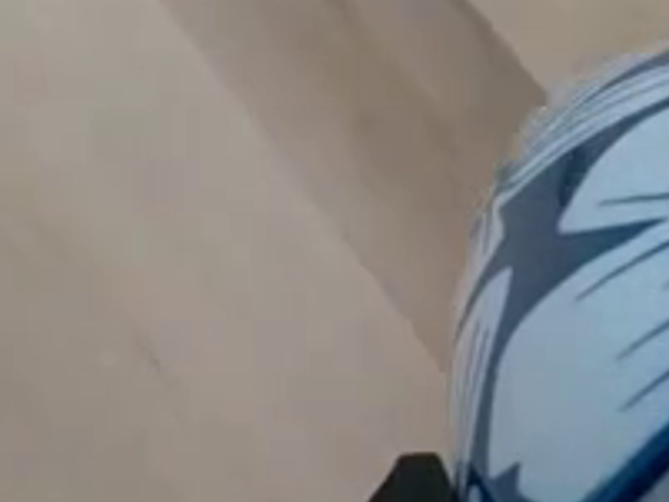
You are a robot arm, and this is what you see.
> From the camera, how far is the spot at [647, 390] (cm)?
7.6 cm
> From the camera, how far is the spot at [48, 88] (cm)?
37.6 cm
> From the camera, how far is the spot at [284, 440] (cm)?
34.9 cm
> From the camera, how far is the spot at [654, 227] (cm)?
9.5 cm
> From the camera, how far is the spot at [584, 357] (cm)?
8.5 cm
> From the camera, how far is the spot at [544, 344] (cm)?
9.2 cm
